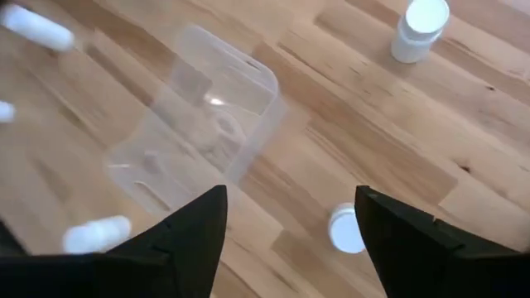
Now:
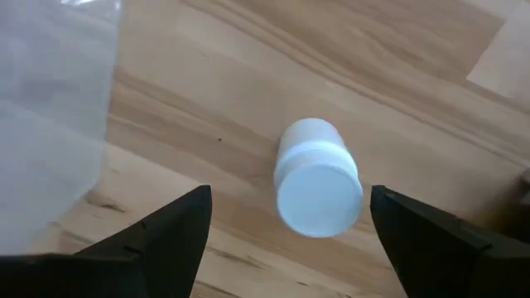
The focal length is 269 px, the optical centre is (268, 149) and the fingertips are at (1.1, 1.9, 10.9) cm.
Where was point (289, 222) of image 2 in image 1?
[339, 247]
